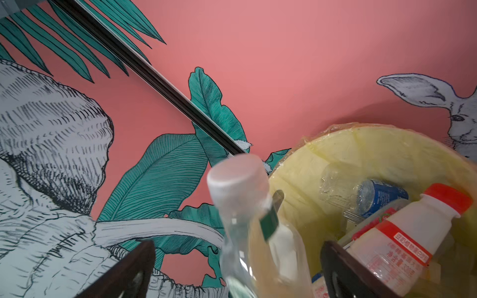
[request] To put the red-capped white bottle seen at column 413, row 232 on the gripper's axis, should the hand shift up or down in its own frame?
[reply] Down
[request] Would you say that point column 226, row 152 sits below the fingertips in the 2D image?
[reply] No
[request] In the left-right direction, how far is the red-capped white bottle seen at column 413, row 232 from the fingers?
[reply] Right 18 cm
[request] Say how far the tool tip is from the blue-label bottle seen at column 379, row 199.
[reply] 28 cm
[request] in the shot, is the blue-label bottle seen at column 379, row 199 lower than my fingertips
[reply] No
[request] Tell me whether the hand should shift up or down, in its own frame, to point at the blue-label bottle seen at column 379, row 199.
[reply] Down
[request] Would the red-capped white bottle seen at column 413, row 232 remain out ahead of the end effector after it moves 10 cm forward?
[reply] No
